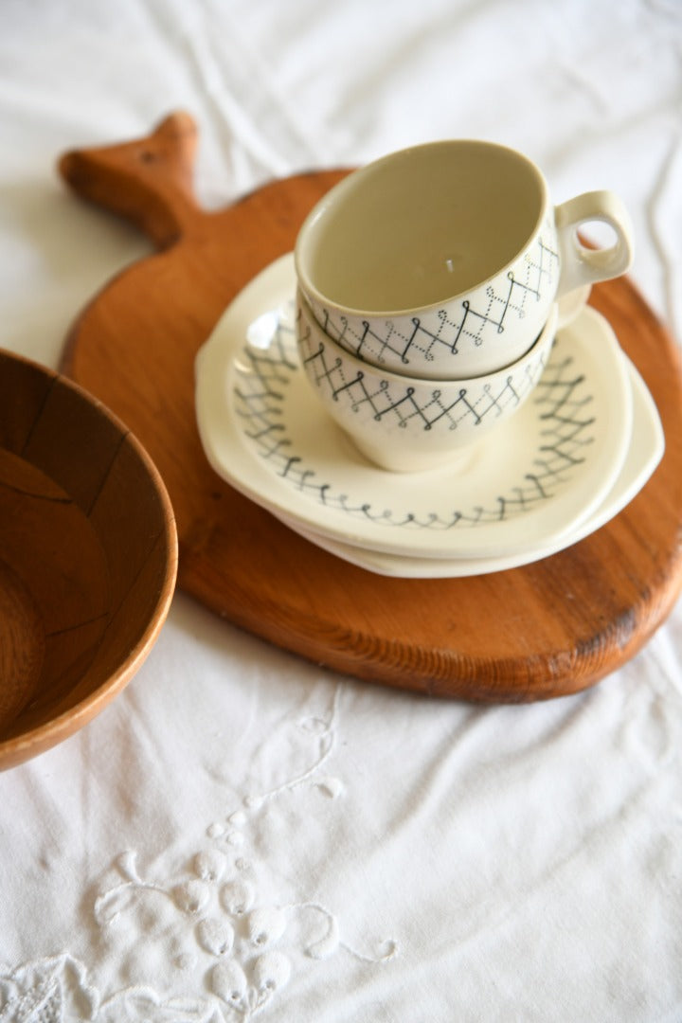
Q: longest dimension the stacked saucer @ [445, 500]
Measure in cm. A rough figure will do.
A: about 15 cm
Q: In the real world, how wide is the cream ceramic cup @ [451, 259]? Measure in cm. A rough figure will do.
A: about 8 cm
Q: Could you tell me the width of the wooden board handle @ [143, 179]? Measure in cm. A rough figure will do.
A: about 6 cm
